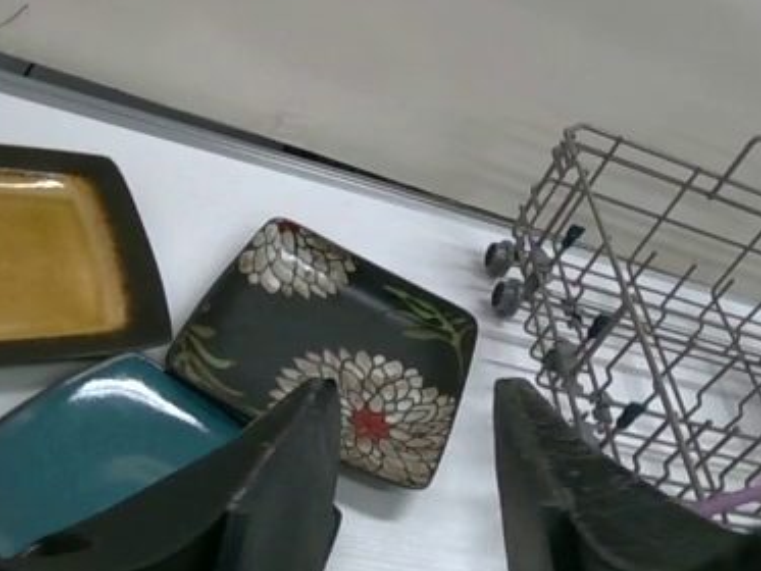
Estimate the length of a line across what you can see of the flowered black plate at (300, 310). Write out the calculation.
Actual span ≈ 19.2 cm
Edges: (212, 289), (453, 414)
Span in pixels = √((453 − 212)² + (414 − 289)²) = 271 px
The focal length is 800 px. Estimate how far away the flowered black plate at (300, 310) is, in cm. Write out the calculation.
Depth = focal length × actual span ÷ span in pixels = 800 × 19.2 ÷ 271 = 56.7 cm
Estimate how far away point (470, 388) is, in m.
0.628
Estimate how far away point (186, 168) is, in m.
0.669
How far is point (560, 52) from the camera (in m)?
0.730
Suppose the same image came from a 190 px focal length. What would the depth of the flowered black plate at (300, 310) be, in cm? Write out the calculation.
Depth = focal length × actual span ÷ span in pixels = 190 × 19.2 ÷ 271 = 13.5 cm
